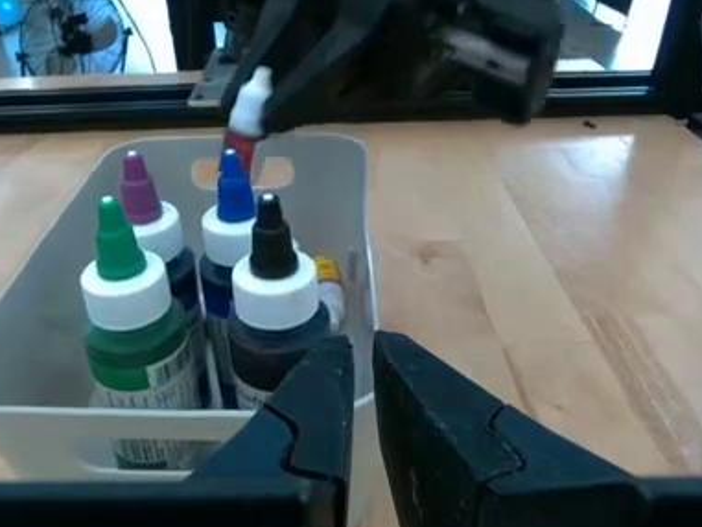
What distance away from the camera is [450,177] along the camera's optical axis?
456 millimetres

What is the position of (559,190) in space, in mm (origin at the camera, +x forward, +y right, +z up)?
(440, 148, 53)

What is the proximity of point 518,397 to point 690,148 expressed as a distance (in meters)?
0.34

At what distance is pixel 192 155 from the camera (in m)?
0.33

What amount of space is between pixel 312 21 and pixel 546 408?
0.20 metres

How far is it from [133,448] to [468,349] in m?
0.18

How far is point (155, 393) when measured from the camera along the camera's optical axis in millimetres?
194

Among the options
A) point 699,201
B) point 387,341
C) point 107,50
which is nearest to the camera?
point 387,341

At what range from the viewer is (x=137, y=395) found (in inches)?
7.55

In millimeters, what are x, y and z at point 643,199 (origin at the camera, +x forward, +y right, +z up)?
(430, 202, 45)

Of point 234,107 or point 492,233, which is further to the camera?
point 492,233

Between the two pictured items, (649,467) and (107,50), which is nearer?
(649,467)

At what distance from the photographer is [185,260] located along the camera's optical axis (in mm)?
220

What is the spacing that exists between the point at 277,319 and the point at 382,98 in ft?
0.45

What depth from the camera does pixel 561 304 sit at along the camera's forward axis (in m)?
0.33

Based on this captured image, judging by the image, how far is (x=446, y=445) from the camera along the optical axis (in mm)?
70

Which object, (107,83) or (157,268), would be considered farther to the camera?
(107,83)

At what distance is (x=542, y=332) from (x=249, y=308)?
0.19 metres

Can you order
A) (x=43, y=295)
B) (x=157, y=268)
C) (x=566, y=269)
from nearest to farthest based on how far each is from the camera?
(x=157, y=268) < (x=43, y=295) < (x=566, y=269)

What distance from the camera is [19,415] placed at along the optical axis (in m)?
0.16

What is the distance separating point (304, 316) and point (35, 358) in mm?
115

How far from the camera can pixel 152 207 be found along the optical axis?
20.7 centimetres

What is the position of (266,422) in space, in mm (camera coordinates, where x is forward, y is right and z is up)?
(71, -10, -19)
